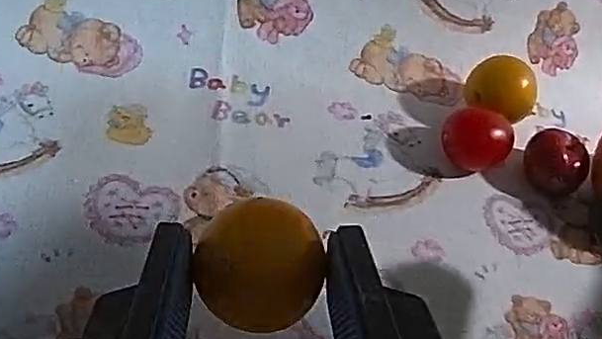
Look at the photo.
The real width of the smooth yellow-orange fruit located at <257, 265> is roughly 1.0 inches.
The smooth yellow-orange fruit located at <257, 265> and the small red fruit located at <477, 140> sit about 4.8 inches from each other.
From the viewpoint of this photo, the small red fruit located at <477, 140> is 8.0 inches away.
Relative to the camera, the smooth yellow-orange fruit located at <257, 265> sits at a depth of 4.3 inches.
